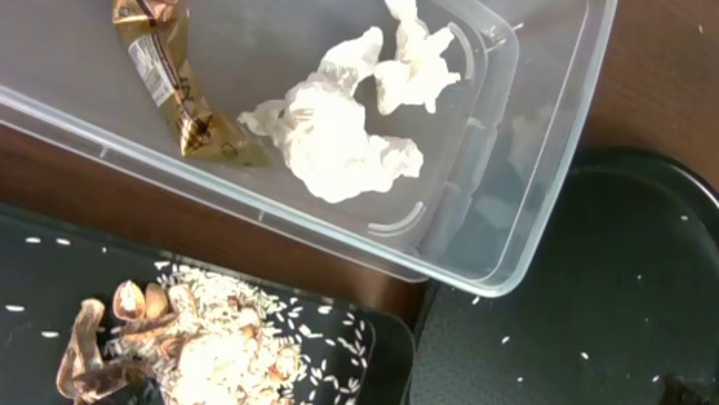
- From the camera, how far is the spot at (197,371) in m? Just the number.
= 0.273
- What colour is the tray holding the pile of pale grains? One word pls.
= Black
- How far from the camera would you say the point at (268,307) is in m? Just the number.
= 0.295
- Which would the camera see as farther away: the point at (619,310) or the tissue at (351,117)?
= point at (619,310)
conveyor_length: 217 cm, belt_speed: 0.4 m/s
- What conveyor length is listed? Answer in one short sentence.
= The conveyor length is listed as 217 cm.
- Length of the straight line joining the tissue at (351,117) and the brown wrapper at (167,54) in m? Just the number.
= 0.092
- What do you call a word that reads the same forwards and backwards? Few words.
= A palindrome
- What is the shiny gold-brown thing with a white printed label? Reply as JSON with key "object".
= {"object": "wrapper"}
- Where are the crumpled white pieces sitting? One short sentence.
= They are in the clear plastic container.
